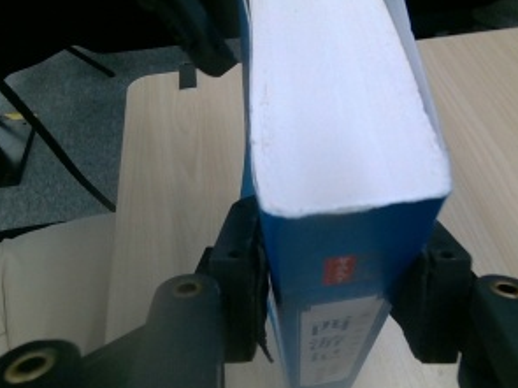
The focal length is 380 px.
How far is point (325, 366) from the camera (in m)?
0.14
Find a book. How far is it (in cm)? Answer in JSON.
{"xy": [346, 178], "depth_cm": 5.9}
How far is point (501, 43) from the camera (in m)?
0.49
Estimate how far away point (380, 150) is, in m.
0.06
